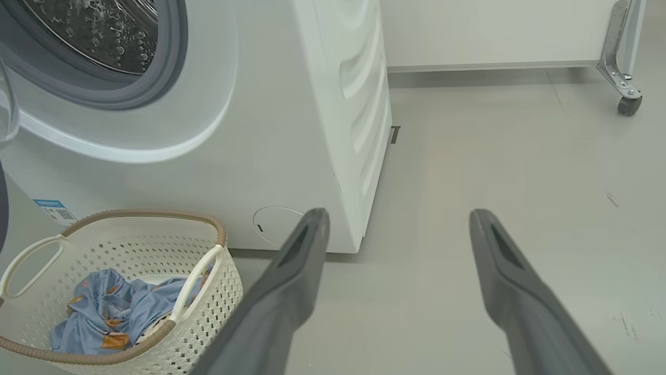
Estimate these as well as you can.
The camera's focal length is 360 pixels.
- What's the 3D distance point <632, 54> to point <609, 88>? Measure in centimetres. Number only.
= 10.0
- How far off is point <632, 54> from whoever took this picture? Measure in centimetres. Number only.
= 88.6
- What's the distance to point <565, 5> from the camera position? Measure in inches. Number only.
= 33.6
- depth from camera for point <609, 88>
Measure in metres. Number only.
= 0.929
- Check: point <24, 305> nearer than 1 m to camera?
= Yes.
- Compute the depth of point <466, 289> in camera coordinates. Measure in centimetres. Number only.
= 53.4
